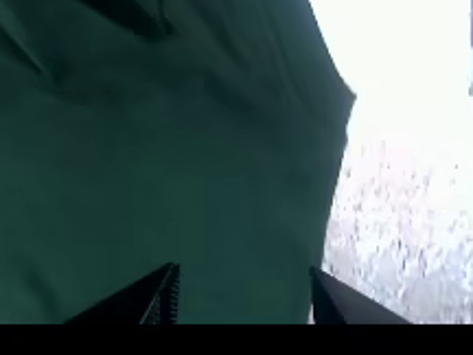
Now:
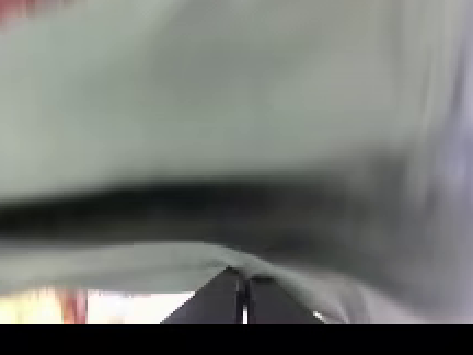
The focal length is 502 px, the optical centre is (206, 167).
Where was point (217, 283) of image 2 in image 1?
on the gripper
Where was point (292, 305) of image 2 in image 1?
on the gripper
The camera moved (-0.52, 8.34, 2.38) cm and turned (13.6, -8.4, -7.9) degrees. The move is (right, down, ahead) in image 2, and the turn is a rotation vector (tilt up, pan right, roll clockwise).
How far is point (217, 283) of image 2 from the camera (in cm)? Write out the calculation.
In image 1: it moves with the camera, so can't triangulate
Estimated depth ≈ 14.2 cm
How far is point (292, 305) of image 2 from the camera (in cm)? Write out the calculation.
In image 1: it moves with the camera, so can't triangulate
Estimated depth ≈ 12.5 cm
